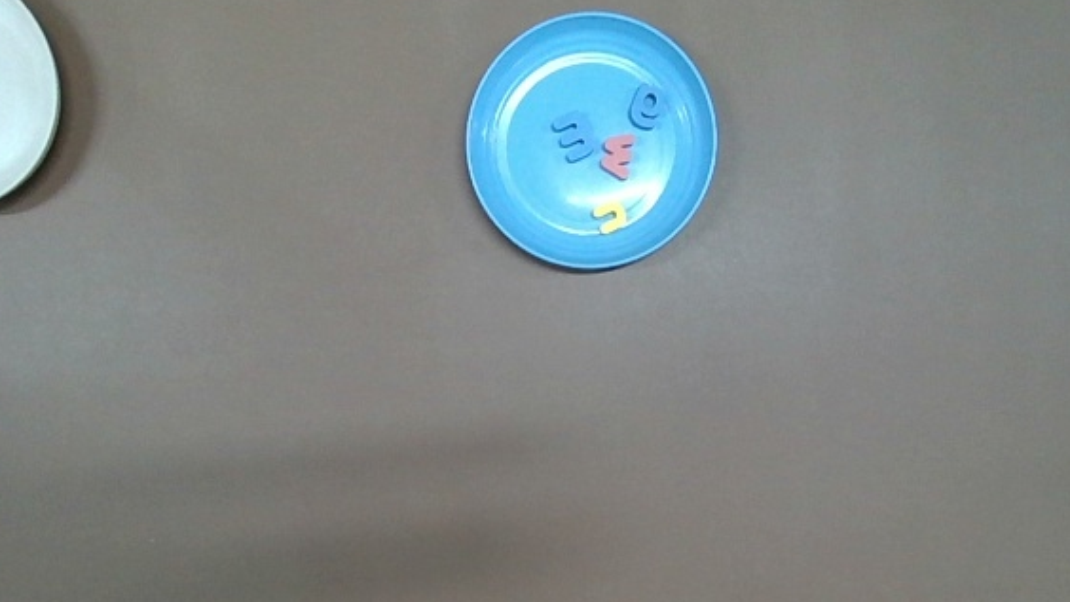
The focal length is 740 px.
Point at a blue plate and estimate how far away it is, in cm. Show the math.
Location: (592, 120)
Opposite edges: (591, 14), (591, 268)
Size in pixels = 268 − 14 = 254 px
Actual size ≈ 19.6 cm
Depth = focal length × actual size ÷ size in pixels = 740 × 19.6 ÷ 254 = 57.1 cm
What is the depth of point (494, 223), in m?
0.61
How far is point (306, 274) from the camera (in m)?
0.62
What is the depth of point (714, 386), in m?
0.62
